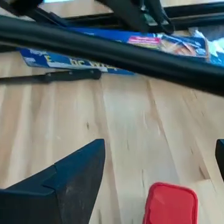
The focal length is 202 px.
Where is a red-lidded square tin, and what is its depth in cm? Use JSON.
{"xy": [171, 200], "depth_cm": 18.9}
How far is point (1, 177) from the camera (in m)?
0.279
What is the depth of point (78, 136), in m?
0.317
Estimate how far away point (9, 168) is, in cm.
28.7
